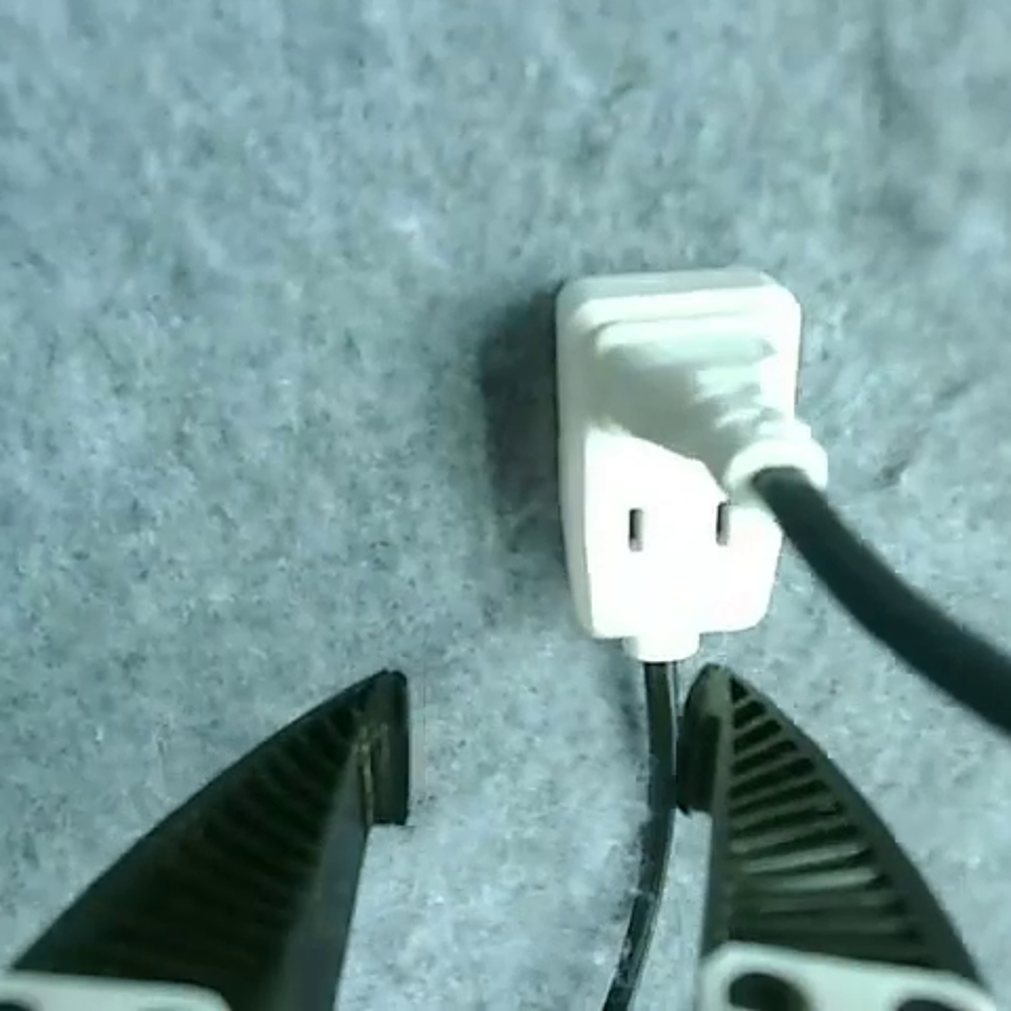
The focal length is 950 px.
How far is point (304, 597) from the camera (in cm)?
15.5
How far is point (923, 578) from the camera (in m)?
0.159
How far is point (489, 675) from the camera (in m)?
0.162
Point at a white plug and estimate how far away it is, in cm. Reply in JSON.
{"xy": [679, 363], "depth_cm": 10.6}
